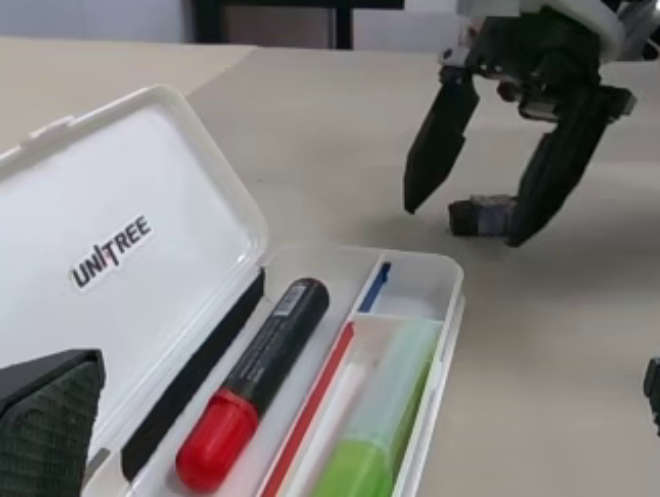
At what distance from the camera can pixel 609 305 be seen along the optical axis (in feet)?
1.149

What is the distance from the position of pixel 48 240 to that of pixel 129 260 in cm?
3.5

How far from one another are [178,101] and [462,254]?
15.3cm

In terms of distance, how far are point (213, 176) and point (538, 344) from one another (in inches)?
5.96

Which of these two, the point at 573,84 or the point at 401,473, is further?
the point at 573,84

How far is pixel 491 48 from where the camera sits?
370mm

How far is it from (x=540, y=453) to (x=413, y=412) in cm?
4.4

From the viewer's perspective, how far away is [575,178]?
14.12 inches

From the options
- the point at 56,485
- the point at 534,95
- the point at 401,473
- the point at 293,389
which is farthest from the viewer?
the point at 534,95

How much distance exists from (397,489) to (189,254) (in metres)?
0.139

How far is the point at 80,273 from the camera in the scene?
10.25 inches

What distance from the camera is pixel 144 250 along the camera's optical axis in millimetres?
292

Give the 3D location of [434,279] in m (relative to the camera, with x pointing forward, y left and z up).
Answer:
(0.363, -0.046, -0.014)

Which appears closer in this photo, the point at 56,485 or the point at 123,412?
the point at 56,485

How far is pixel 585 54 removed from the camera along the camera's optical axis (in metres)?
0.350

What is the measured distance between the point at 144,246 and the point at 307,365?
0.077m

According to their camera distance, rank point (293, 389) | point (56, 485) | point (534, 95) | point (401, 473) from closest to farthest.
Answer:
point (56, 485)
point (401, 473)
point (293, 389)
point (534, 95)

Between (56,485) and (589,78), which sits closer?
(56,485)

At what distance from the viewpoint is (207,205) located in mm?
337

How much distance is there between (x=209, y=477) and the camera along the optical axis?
0.782ft

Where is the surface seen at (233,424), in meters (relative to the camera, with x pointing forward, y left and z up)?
(0.254, 0.031, -0.056)

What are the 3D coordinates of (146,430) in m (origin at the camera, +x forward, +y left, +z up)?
(0.258, 0.060, -0.059)

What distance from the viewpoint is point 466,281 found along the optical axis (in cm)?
37.2
